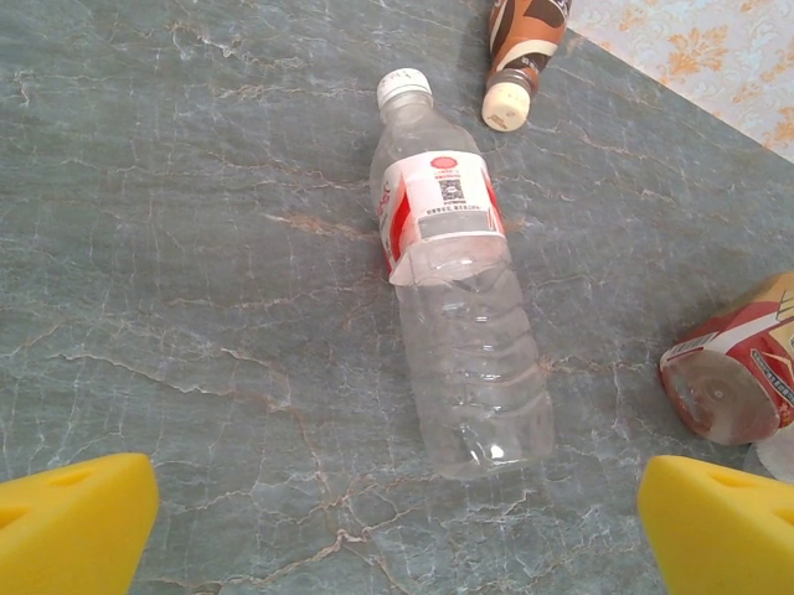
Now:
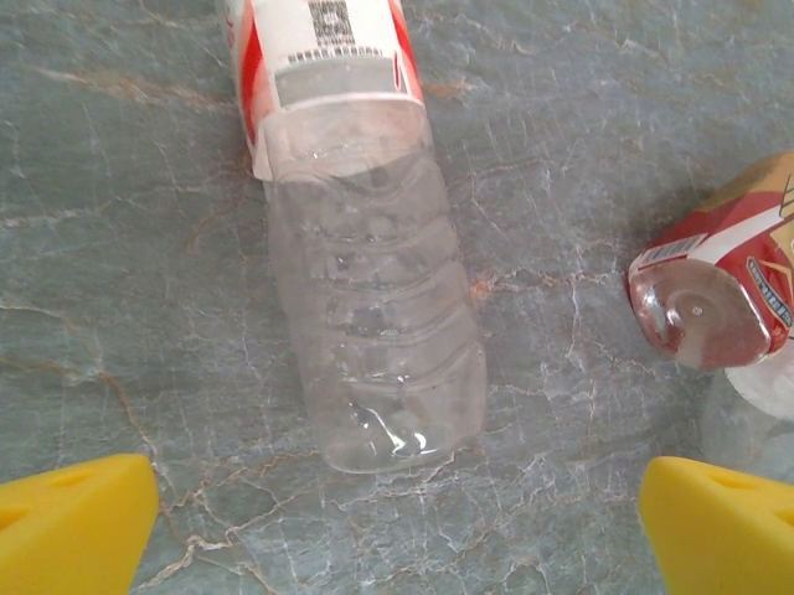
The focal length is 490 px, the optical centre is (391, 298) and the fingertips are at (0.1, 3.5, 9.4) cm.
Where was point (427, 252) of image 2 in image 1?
[510, 328]
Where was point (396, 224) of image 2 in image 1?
[491, 310]
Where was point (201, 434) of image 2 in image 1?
[348, 455]
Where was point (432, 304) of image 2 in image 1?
[514, 362]
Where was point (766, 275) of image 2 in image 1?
[769, 364]
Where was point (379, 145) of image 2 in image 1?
[480, 262]
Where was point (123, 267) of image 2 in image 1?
[305, 336]
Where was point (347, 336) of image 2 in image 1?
[460, 379]
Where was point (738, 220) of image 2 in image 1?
[743, 321]
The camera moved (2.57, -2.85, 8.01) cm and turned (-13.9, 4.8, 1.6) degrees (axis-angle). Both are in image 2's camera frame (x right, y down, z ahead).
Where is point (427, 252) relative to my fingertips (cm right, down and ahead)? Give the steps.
Same point in image 1: (510, 328)
Lens distortion: small
With the camera's turn undone = (510, 328) rotated by (13.9, -4.8, -1.6) degrees = (468, 206)
Shift in y = 206 - 252 = -46 px
Pixels from centre = 206 - 298 = -92 px
Depth = (focal length * move down - pixels from centre * move ahead) / shift = (490 * (-2.85) - (-92) * 8.01) / (-46) = (-1396.5 - (-736.92)) / (-46) = -659.58 / (-46) = 14.3 cm
Right of the camera = (x - centre x) * depth / focal length = (427 - 391) * 14.3 / 490 = 1.1 cm
Down from the camera = (y - centre y) * depth / focal length = (252 - 298) * 14.3 / 490 = -1.3 cm
Offset = (right, down, depth) - fingertips = (1.1, -1.3, 14.3) - (0.1, 3.5, 9.4) = (1.0, -4.8, 4.9) cm
Between the fingers? no
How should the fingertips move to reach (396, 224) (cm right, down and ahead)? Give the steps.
Same point in image 1: (491, 310)
Lens distortion: small
With the camera's turn undone = (491, 310) rotated by (13.9, -4.8, -1.6) degrees = (449, 188)
Shift in x = 449 - 396 = 53 px
Pixels from centre = 449 - 391 = 58 px
Depth = (focal length * move right - pixels from centre * move ahead) / shift = (490 * 2.57 - 58 * 8.01) / 53 = (1259.3 - 464.58) / 53 = 794.72 / 53 = 15.0 cm
Right of the camera = (x - centre x) * depth / focal length = (396 - 391) * 15.0 / 490 = 0.2 cm
Down from the camera = (y - centre y) * depth / focal length = (224 - 298) * 15.0 / 490 = -2.3 cm
Offset = (right, down, depth) - fingertips = (0.2, -2.3, 15.0) - (0.1, 3.5, 9.4) = (0.1, -5.8, 5.6) cm
Between the fingers? no
